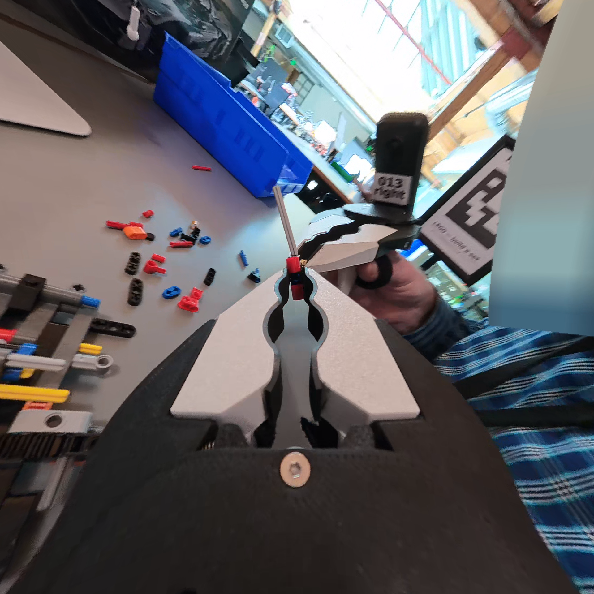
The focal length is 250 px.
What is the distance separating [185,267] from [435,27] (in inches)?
227.79

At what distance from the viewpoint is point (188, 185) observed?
34.1 centimetres

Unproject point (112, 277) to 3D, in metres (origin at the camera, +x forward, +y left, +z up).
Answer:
(0.177, 0.131, 0.014)

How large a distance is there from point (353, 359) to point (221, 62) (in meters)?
0.801

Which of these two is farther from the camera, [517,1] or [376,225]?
[517,1]

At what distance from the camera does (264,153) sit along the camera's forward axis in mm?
443

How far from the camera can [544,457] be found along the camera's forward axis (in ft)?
0.517

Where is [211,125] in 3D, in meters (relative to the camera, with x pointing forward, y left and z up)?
(0.453, 0.156, 0.311)

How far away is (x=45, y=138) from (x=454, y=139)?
6.434 metres

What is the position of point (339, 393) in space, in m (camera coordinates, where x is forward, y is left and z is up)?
(0.068, -0.012, -0.026)

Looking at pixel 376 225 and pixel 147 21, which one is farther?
pixel 147 21

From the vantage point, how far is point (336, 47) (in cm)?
459.8

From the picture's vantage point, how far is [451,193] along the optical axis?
69.5cm

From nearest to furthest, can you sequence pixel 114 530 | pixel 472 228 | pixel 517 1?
pixel 114 530, pixel 472 228, pixel 517 1

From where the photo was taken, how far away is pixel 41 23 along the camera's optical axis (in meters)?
0.366

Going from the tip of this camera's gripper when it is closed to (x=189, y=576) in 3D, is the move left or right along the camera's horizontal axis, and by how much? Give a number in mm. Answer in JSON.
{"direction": "left", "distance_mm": 16}

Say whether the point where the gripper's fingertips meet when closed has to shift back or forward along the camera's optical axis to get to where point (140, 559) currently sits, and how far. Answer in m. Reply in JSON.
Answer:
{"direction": "back", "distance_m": 0.113}

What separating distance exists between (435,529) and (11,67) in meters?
0.458

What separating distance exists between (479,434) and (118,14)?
72.7 cm

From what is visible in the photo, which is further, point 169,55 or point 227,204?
point 169,55

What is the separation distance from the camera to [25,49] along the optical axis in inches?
11.61

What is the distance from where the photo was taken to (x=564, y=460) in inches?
5.92

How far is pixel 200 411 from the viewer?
6.4 centimetres

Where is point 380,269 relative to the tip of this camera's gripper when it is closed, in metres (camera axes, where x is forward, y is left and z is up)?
(0.065, -0.072, 0.009)

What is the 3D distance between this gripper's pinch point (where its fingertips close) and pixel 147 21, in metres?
0.641

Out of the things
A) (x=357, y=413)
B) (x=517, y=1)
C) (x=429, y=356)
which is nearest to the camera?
(x=357, y=413)

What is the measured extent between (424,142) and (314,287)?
0.626 feet
